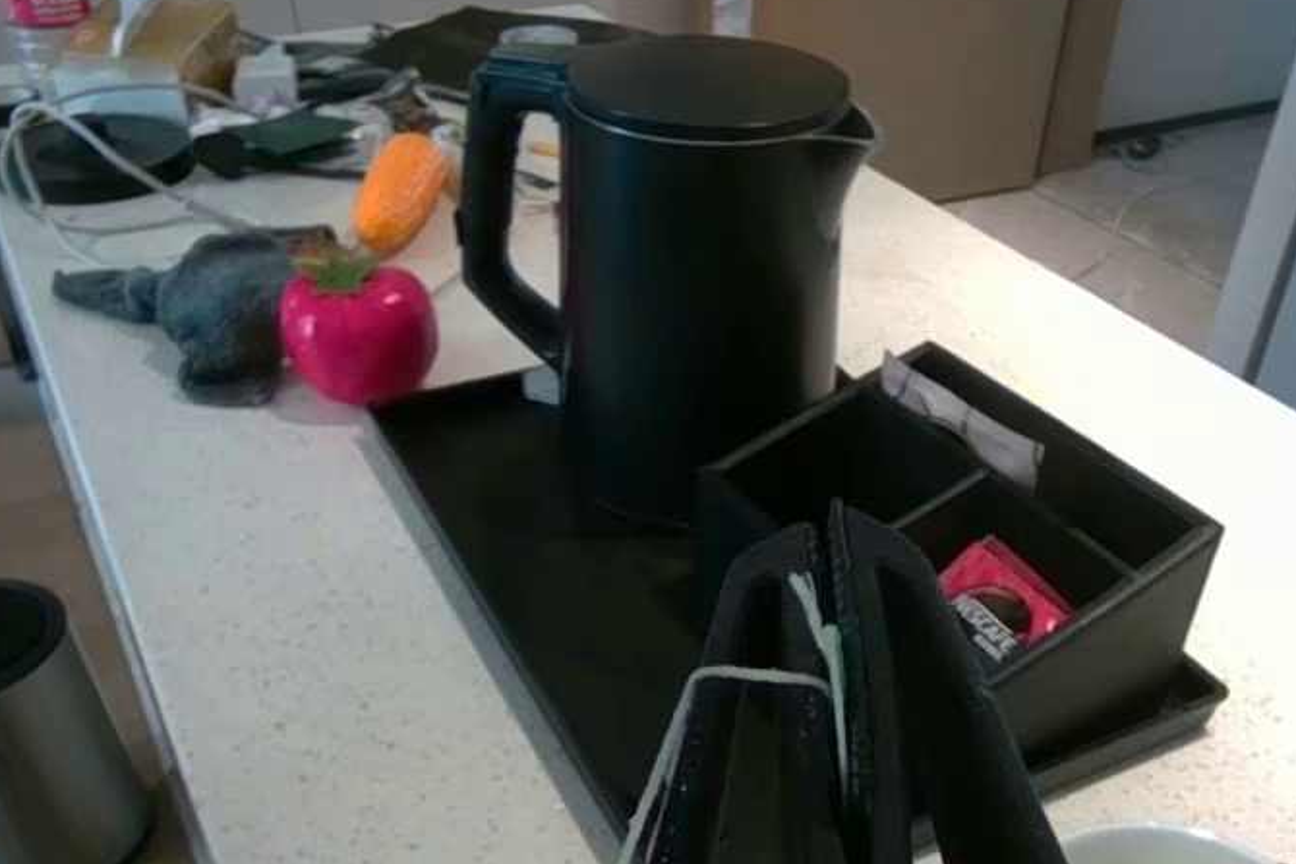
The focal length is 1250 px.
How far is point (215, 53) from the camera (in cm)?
97.9
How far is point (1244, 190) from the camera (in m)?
3.13
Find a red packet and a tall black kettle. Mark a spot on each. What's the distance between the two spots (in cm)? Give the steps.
Red packet: at (1006, 607), depth ≈ 46.6 cm
Tall black kettle: at (714, 124), depth ≈ 48.4 cm
Gap in the image plane ≈ 21.8 cm
Depth gap = 48.4 - 46.6 = 1.8 cm
Straight-line distance = sqrt(gap in the image plane^2 + depth gap^2) = sqrt(21.8^2 + 1.8^2) = 21.9 cm
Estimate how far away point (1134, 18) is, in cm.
321.5
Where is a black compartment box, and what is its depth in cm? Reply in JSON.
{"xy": [1119, 544], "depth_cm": 46.9}
